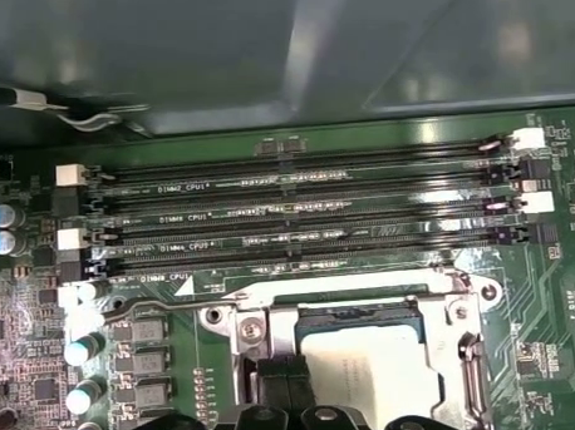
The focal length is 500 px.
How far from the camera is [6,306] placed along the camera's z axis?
6.50 inches

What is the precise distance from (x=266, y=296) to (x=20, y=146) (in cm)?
10.0

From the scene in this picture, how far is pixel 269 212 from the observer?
0.172m

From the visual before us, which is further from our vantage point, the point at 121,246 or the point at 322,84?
the point at 121,246

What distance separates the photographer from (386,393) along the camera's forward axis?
6.50 inches

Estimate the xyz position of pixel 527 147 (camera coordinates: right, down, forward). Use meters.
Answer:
(0.077, -0.022, 0.163)

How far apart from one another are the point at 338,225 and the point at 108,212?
0.256ft

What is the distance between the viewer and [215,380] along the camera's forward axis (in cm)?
16.9

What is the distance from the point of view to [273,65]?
123 millimetres

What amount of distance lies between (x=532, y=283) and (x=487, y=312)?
0.062 feet

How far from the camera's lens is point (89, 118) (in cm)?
14.8

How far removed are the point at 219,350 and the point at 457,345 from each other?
79 mm

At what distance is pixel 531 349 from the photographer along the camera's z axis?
0.177m

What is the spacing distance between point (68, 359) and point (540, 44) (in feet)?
0.532

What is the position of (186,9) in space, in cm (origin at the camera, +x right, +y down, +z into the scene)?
(-1.9, -3.8, 9.0)

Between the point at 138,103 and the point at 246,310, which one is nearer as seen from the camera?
the point at 138,103

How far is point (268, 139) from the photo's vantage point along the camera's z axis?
173 millimetres

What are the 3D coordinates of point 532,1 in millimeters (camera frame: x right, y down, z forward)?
(47, -41, 96)

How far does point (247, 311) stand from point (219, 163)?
51 millimetres

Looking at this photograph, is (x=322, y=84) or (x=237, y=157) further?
(x=237, y=157)

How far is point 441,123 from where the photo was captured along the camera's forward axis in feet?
0.581
